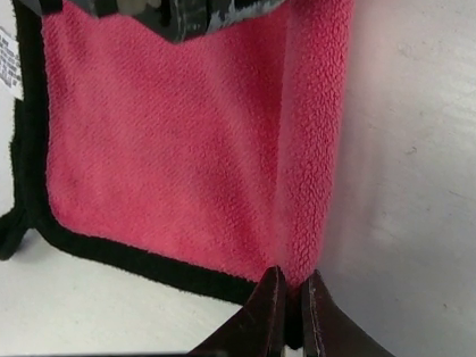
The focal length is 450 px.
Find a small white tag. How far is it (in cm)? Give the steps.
Location: (8, 49)
Opposite edges: (4, 29), (10, 93)
Size in the image = sqrt((10 - 4)^2 + (93 - 29)^2) = 64 px
True size: about 2.9 cm
Distance = focal length * true size / size in the image = 450 * 2.9 / 64 = 20.4 cm
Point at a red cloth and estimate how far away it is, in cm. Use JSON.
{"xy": [192, 151], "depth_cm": 16.7}
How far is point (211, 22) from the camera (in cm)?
7.0
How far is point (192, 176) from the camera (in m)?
0.168
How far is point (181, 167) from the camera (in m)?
0.169
